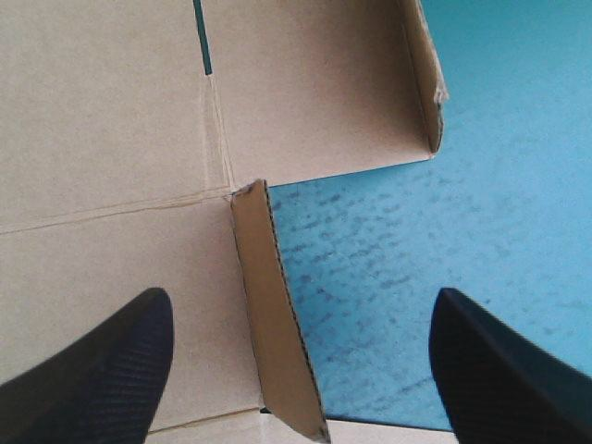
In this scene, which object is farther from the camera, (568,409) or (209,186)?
(209,186)

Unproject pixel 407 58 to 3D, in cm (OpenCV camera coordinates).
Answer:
(5.8, -7.3, 23.6)

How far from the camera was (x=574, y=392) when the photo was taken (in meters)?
0.074

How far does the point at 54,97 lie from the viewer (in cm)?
21.9

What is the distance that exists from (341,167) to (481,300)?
9.4 cm

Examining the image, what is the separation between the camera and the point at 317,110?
8.99 inches

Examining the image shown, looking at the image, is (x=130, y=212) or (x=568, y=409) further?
(x=130, y=212)

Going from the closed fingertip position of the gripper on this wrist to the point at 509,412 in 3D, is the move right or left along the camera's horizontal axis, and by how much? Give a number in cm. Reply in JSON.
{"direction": "right", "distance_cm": 3.7}

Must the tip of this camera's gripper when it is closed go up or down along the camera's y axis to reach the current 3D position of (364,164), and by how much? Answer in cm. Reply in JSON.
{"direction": "up", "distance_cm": 5.0}

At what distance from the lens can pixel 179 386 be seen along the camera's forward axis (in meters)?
0.209

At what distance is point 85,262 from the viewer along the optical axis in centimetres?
21.2

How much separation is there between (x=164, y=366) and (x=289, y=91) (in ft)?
0.499

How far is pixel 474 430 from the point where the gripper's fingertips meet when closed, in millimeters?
47

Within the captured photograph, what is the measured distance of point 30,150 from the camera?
8.46 inches

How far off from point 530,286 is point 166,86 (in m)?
0.204

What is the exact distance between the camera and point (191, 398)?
8.21 inches

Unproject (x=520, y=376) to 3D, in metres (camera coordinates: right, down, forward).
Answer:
(0.038, 0.030, 0.079)

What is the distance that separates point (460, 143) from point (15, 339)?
0.229 m

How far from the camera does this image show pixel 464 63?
238 mm

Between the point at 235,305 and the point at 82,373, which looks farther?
the point at 235,305

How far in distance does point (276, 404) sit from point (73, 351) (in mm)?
119

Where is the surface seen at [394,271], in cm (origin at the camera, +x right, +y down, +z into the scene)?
(4.8, 3.4, 22.3)

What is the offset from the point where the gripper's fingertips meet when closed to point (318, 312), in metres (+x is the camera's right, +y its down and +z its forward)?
(0.010, 0.021, 0.095)

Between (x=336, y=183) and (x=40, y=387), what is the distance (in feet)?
0.549

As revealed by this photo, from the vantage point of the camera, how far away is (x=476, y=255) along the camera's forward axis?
0.227 meters
